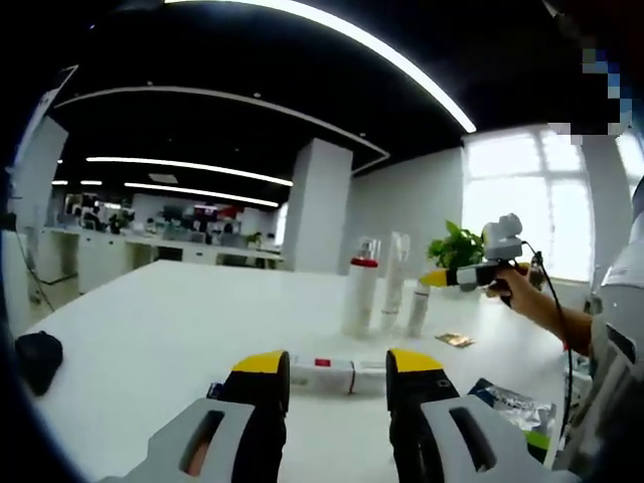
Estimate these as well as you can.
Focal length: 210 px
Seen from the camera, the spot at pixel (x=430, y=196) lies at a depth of 2.68 m.
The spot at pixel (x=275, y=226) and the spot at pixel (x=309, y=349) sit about 4.96 m from each other.
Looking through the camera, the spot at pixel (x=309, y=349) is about 0.27 m away.
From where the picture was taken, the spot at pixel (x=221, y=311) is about 0.35 m away.
